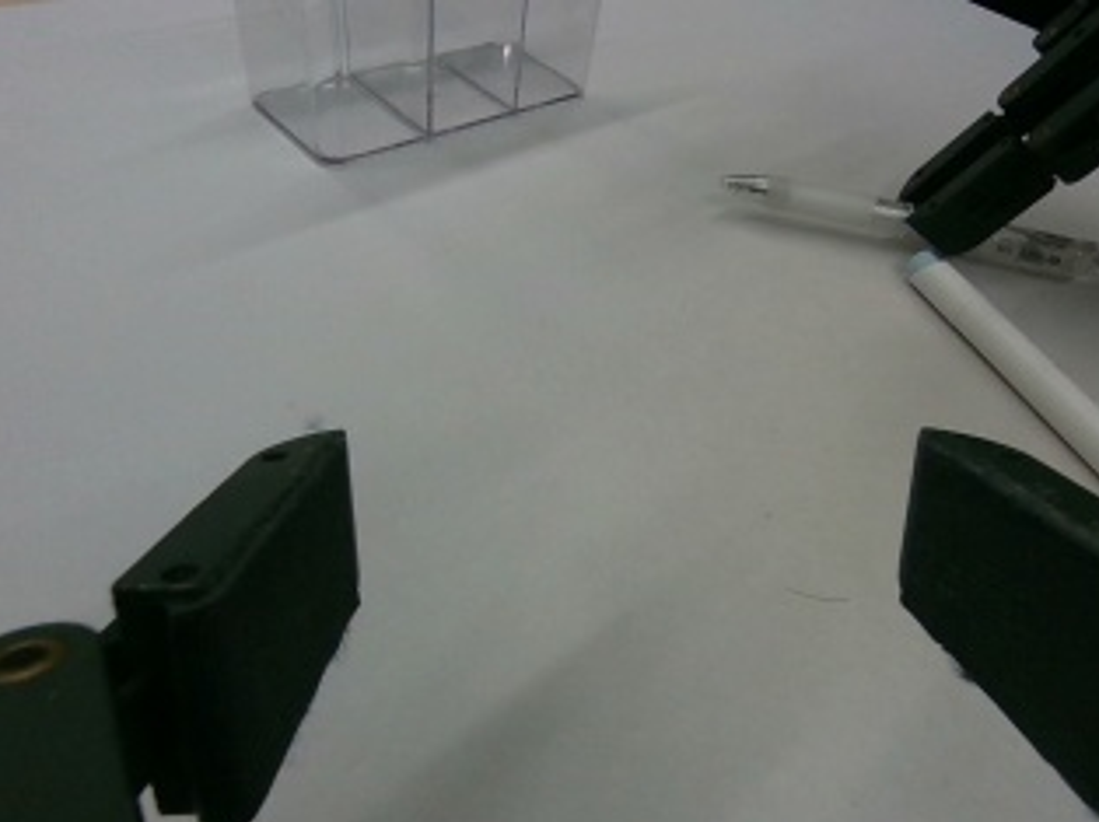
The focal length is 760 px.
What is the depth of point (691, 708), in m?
0.152
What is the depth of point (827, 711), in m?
0.155
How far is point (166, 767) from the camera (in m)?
0.065
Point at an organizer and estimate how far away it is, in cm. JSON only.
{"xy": [376, 75], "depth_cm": 25.0}
